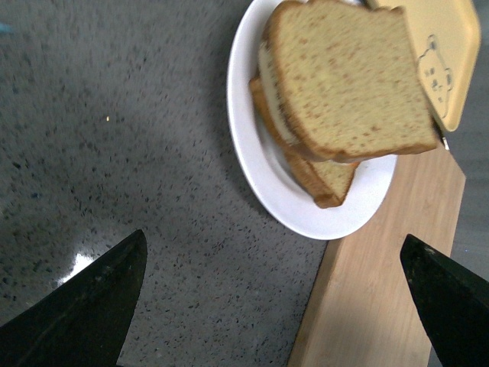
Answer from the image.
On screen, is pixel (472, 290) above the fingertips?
No.
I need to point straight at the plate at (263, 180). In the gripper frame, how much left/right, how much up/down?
You'd move 0.2 cm right and 2.7 cm down.
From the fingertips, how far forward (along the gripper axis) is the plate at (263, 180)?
That'd be 9.4 cm.
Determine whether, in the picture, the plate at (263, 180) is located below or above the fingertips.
The plate at (263, 180) appears above the fingertips in the picture.
